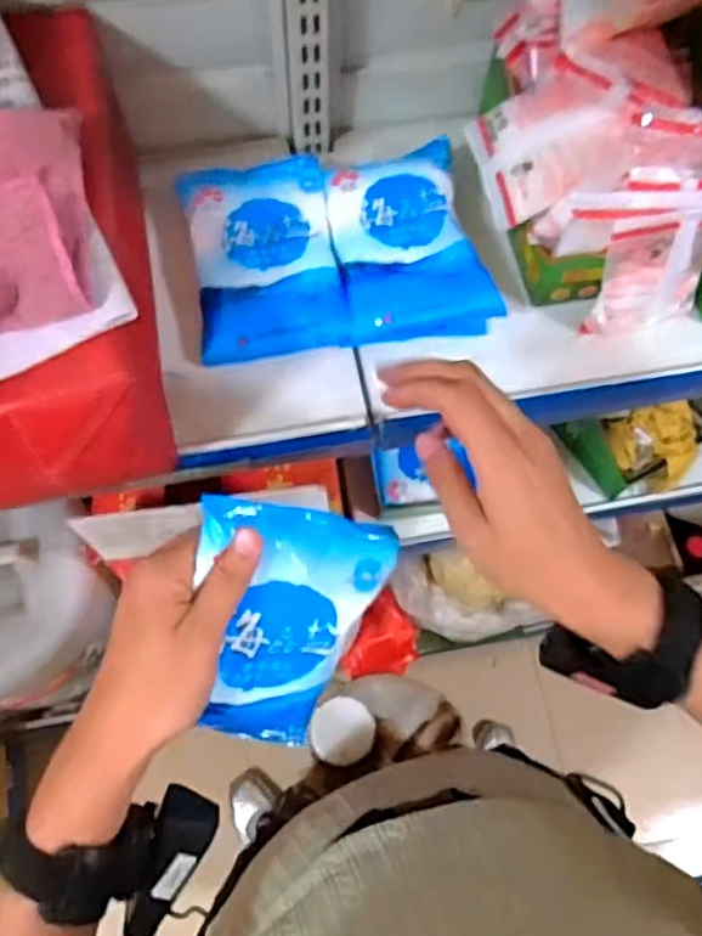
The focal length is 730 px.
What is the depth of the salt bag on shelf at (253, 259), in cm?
57.5
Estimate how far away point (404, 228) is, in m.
0.56
